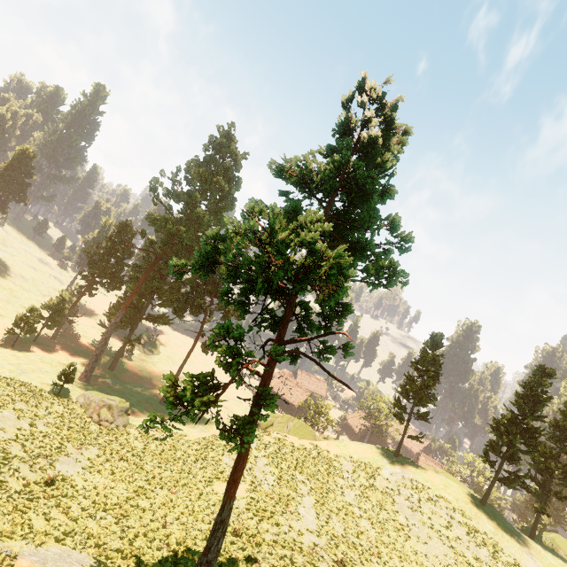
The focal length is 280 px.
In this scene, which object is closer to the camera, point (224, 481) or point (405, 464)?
point (224, 481)

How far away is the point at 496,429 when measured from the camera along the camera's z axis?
30.6 metres

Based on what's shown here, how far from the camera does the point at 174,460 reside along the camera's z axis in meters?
26.3

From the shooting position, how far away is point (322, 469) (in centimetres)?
3028

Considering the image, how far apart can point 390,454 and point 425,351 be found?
44.9ft

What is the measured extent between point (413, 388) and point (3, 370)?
4550cm

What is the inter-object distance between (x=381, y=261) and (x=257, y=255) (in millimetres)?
5174

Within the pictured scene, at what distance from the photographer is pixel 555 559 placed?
1134 inches

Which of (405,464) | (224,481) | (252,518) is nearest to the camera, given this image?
(252,518)

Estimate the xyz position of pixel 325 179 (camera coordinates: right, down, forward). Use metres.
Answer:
(1.79, -4.43, 12.07)

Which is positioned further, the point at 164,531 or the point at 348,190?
the point at 164,531

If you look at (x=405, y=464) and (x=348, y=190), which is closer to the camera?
(x=348, y=190)

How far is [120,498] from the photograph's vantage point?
1847 cm

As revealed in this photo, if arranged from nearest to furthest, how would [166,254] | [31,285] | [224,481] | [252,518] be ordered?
[252,518] < [224,481] < [166,254] < [31,285]

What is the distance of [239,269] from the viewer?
1211cm

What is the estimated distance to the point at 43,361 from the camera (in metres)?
39.5

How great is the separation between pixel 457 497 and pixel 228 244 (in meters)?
37.2

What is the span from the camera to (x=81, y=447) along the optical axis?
22188 mm

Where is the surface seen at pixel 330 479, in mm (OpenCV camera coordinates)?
(4850, 20463, 29562)

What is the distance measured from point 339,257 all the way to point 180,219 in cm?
3776

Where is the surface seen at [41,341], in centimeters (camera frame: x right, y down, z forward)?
(-3894, 933, 4556)

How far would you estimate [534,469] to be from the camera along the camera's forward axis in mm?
33688

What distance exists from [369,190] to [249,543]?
20728mm
